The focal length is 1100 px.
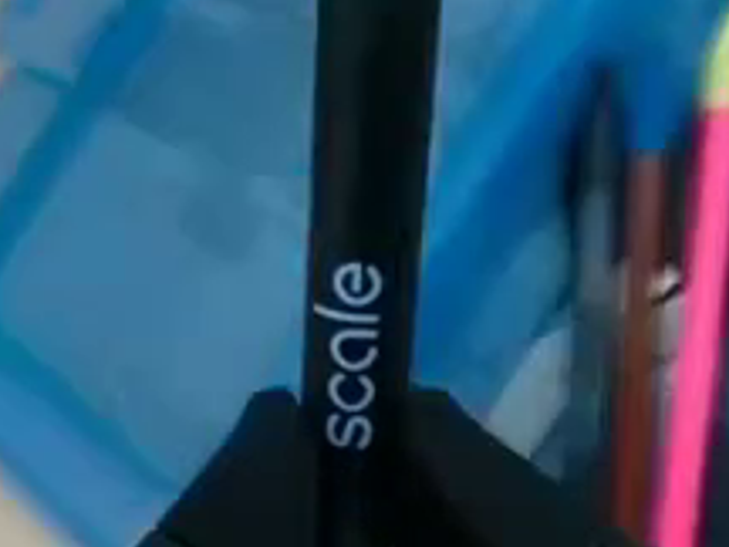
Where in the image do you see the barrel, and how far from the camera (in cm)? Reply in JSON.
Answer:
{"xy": [349, 396], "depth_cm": 9.6}

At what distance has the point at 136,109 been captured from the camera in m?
0.306

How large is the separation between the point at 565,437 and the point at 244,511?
18.4 centimetres

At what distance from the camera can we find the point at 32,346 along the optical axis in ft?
0.993

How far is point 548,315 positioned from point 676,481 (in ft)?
0.148

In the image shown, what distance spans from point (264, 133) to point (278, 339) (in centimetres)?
5.6

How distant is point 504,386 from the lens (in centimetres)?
26.0

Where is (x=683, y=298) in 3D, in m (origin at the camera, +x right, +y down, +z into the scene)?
(0.068, 0.005, 0.246)

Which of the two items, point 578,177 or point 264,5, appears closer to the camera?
point 578,177

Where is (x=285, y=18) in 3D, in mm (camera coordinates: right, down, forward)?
(-22, -70, 299)

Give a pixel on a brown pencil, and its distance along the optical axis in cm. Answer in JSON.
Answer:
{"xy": [639, 298], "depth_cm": 24.6}

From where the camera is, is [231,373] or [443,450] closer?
[443,450]

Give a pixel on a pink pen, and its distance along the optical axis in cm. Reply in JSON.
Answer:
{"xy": [703, 312], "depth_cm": 24.1}

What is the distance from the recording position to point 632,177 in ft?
0.811

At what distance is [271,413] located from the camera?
0.098 m

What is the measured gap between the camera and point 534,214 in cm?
25.8

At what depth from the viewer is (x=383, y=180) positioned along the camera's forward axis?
0.091 meters

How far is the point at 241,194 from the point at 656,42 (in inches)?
4.35

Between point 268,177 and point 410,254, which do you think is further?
point 268,177

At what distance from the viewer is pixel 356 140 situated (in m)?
0.090

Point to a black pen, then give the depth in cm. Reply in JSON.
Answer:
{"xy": [352, 42], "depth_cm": 8.7}
